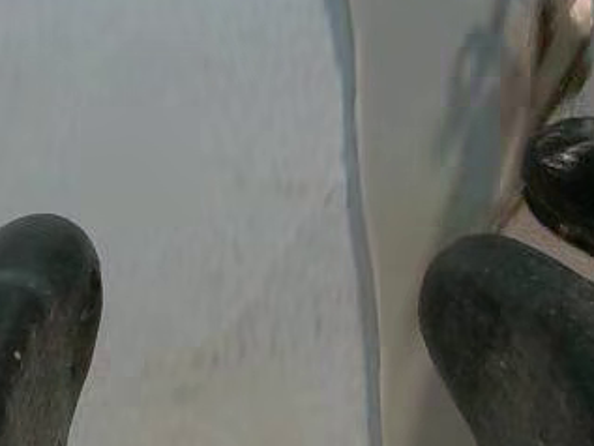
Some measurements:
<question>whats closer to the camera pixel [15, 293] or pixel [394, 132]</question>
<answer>Pixel [15, 293].</answer>
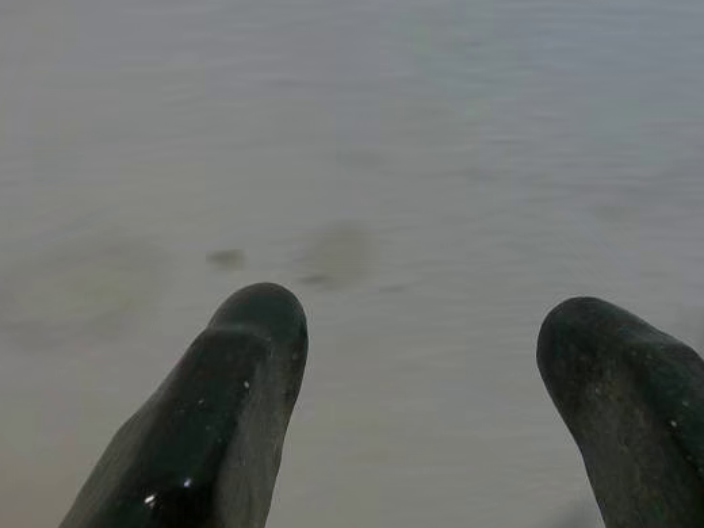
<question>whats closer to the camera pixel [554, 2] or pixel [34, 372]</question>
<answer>Pixel [554, 2].</answer>
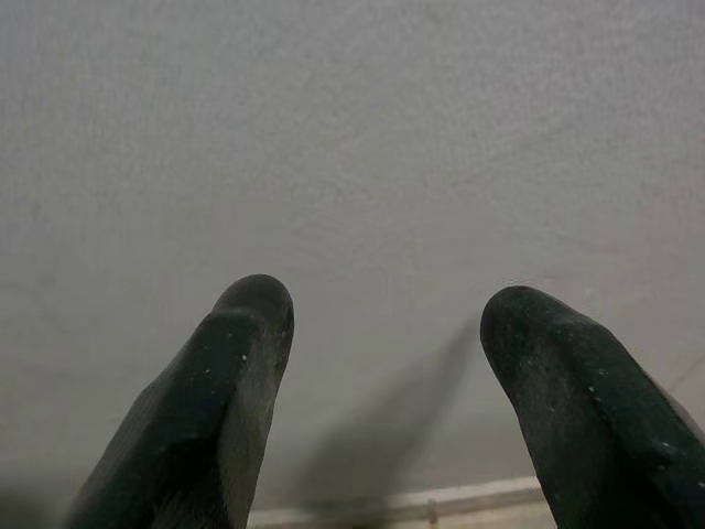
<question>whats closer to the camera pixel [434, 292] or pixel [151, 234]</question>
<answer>Pixel [151, 234].</answer>
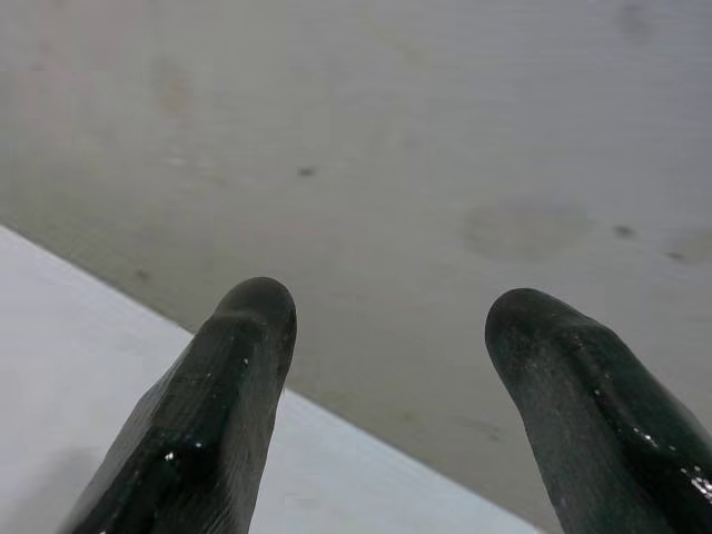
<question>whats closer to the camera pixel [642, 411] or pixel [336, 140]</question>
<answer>Pixel [642, 411].</answer>
